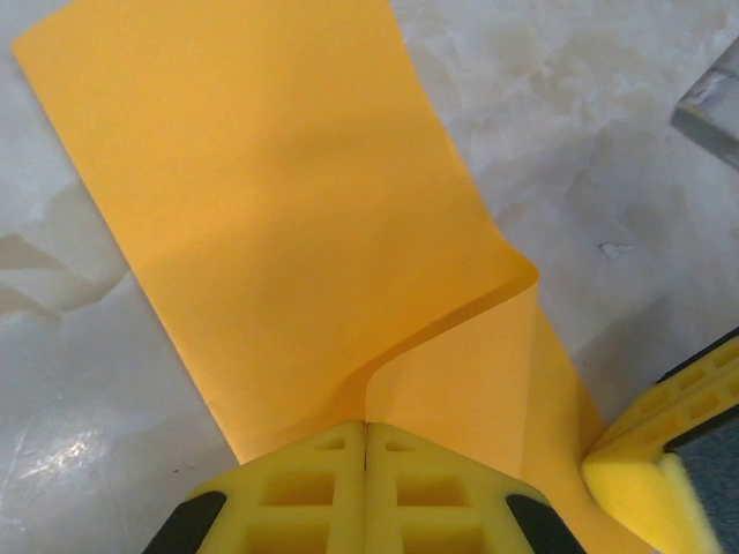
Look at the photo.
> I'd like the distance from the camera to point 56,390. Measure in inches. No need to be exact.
4
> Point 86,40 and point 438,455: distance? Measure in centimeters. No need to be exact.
12
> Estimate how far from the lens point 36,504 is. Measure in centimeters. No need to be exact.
9
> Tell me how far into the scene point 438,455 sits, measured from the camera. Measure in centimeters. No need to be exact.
8
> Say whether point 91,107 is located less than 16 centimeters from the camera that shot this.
Yes.
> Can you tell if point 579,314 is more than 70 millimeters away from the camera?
Yes.
